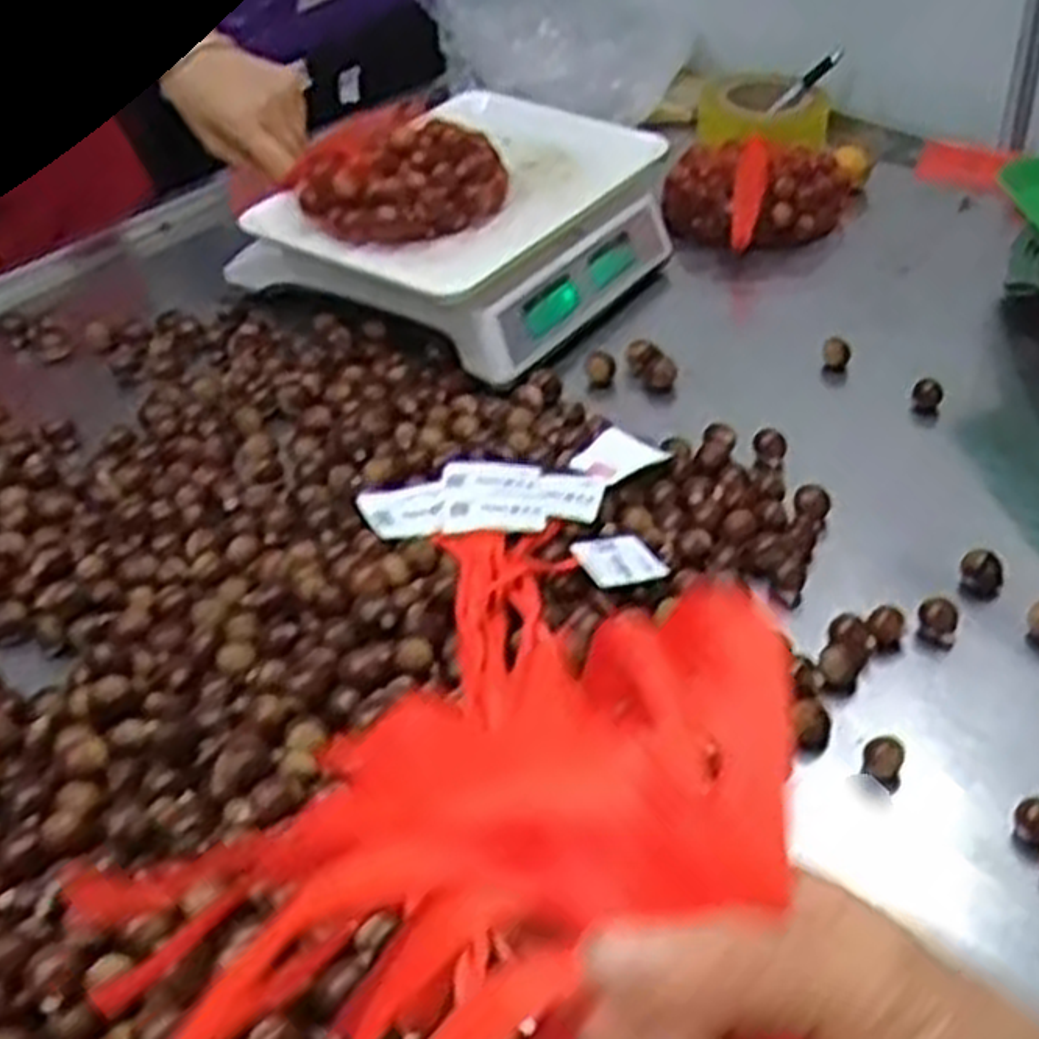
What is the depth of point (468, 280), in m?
0.884
